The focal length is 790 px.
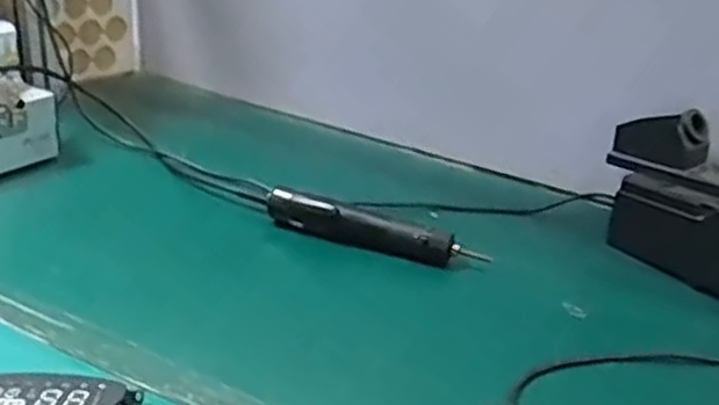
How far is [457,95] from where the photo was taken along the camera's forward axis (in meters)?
1.57

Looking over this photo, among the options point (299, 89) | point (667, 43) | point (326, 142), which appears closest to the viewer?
point (326, 142)

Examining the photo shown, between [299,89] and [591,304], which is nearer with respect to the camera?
[591,304]

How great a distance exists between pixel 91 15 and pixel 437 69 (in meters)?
0.64

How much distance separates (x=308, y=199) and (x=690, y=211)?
38.5cm

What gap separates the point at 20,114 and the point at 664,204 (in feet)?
2.27

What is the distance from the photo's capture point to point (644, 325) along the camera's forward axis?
71.9cm

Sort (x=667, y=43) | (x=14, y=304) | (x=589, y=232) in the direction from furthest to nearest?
(x=667, y=43), (x=589, y=232), (x=14, y=304)

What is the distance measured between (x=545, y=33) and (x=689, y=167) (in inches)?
20.56

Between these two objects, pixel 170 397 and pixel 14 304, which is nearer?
pixel 170 397

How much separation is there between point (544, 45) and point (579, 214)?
0.49m

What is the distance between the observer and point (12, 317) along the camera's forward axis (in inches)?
25.75

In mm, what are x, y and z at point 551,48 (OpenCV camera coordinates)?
(324, -261, 1345)

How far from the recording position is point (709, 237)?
77.4 cm

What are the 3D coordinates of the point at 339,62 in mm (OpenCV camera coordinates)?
(-39, -280, 1596)

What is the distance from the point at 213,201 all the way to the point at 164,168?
10.3 cm

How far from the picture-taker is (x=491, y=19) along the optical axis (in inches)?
51.19

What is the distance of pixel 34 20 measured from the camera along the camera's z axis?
3.363 feet

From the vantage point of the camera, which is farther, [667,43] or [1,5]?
[667,43]

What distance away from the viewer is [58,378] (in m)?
0.55

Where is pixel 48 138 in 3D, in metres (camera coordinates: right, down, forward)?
(-0.354, -0.072, 0.919)

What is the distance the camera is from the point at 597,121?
1.41m

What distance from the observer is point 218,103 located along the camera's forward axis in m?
1.18
